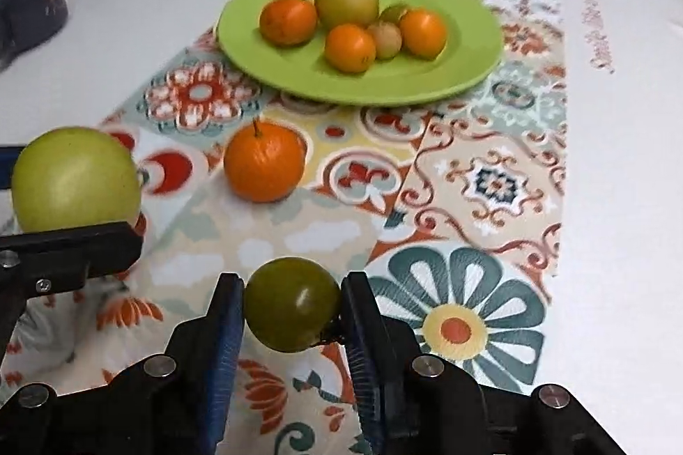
Does the orange at pixel (349, 47) sit sideways between the big green fruit at pixel (74, 178) and the image's right edge?
Yes
Numbering the items starting from the image's right edge, which gets number 1, the big green fruit at pixel (74, 178) or the orange at pixel (349, 47)?
The orange
